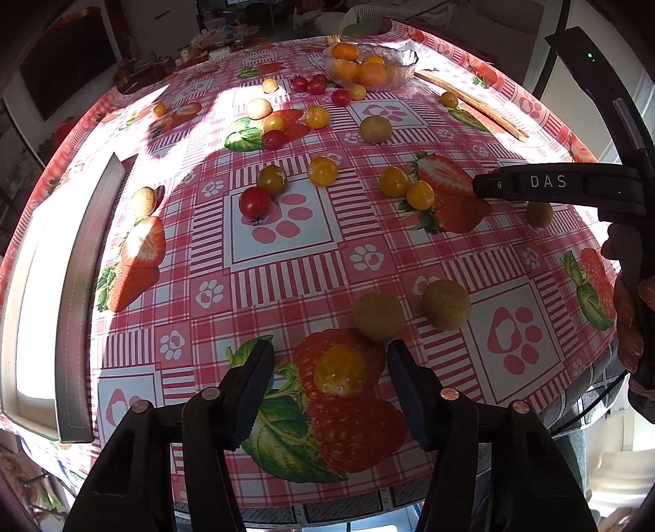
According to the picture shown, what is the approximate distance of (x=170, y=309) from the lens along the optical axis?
0.14 metres

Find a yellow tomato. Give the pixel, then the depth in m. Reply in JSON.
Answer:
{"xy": [340, 370], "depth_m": 0.102}

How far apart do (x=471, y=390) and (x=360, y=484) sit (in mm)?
76

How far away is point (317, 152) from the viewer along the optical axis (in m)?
0.19

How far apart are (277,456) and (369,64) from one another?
1.123ft

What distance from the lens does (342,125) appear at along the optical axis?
0.693 ft

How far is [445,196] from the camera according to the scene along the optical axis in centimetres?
16.8

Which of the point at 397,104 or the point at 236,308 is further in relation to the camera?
the point at 397,104

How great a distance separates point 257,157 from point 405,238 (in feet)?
0.46

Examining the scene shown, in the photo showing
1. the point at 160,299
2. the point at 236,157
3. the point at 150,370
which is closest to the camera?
the point at 150,370

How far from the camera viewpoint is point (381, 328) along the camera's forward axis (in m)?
0.12

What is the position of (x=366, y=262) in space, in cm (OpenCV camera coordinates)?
(2.1, -1.0, 14.7)

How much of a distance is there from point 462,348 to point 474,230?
0.08m

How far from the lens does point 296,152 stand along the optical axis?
0.636 feet

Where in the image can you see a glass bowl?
(371,68)

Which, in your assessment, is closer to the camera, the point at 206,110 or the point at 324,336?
the point at 324,336

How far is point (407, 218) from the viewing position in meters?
0.16

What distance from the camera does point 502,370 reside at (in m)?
0.11

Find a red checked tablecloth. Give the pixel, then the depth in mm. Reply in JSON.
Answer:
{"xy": [287, 287], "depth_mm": 141}

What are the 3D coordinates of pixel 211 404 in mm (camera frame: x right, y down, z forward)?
(-37, 40, 67)
